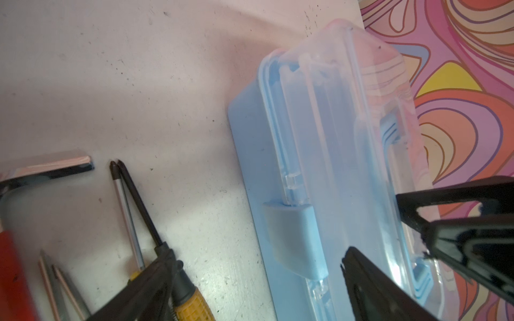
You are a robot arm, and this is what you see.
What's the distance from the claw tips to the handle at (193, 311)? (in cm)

8.1 cm

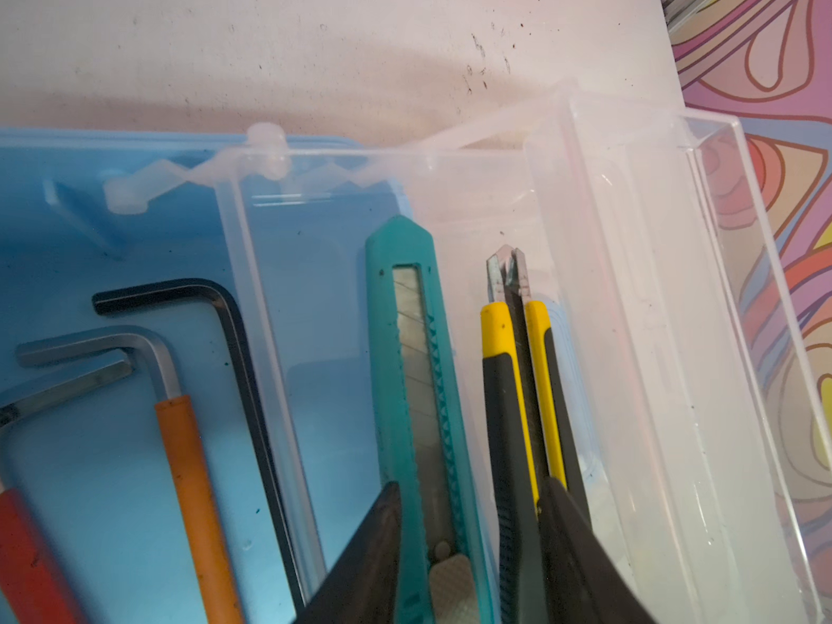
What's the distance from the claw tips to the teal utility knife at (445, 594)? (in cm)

3.1 cm

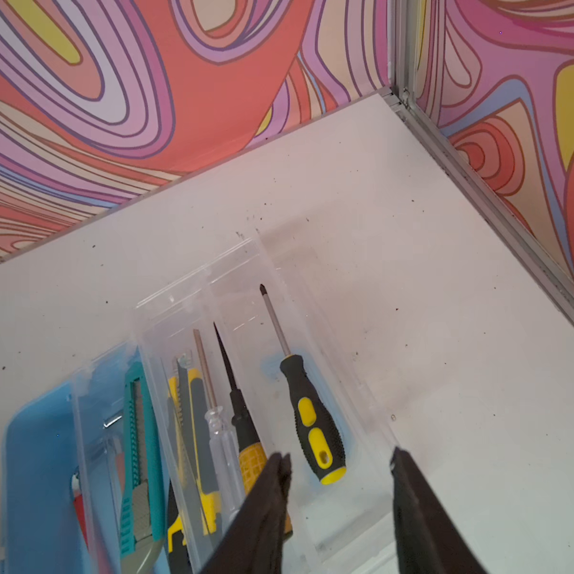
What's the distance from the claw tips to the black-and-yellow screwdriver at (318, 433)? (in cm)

11.9 cm

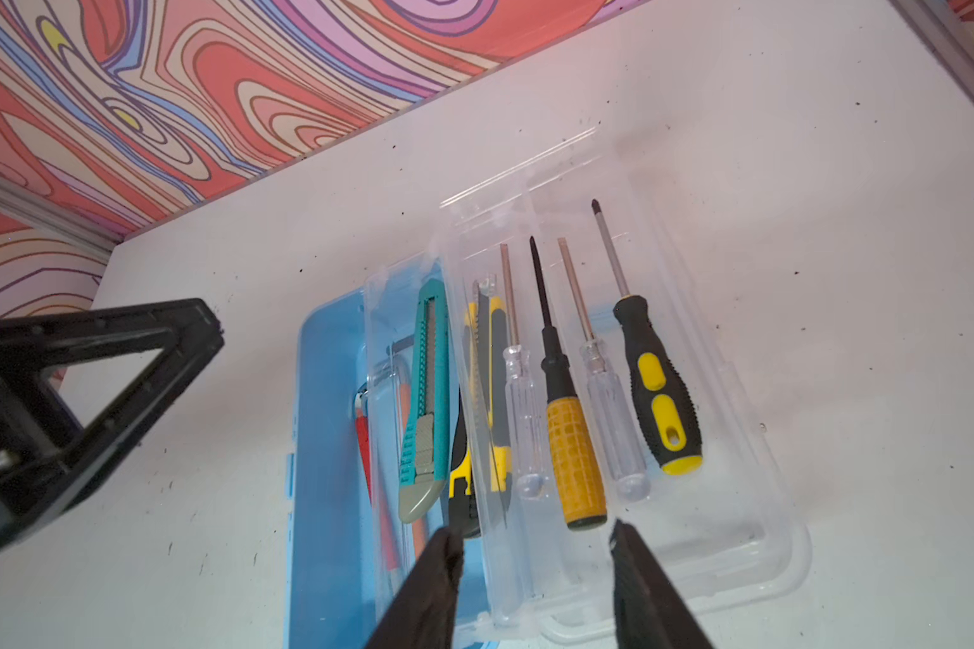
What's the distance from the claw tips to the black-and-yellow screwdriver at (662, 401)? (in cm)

11.5 cm

